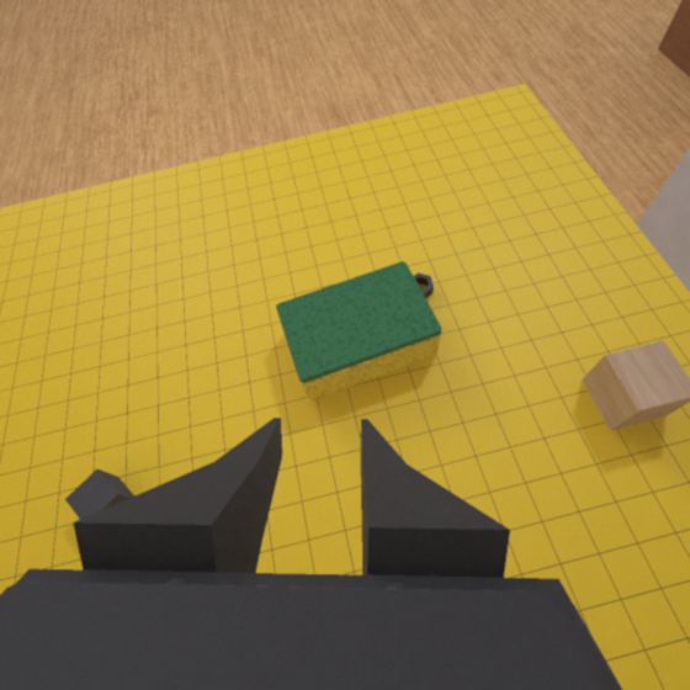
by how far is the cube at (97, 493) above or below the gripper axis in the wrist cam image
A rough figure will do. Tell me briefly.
Jog 10 cm down.
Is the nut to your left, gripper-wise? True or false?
False.
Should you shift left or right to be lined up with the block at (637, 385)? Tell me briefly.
From what I can see, right.
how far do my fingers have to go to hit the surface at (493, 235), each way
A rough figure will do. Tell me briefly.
Travel 13 cm to the right, 5 cm up and 27 cm forward.
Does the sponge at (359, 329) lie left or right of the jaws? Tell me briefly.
Right, that's it.
